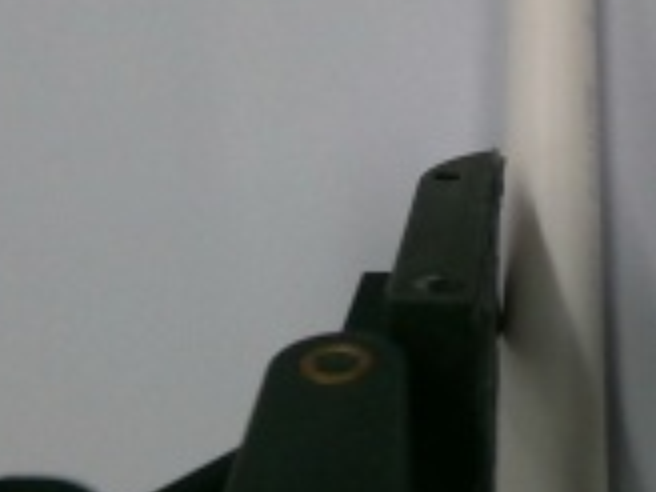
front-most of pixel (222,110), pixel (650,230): pixel (650,230)
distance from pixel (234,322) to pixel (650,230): 2.3 in
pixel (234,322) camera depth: 5.0 in
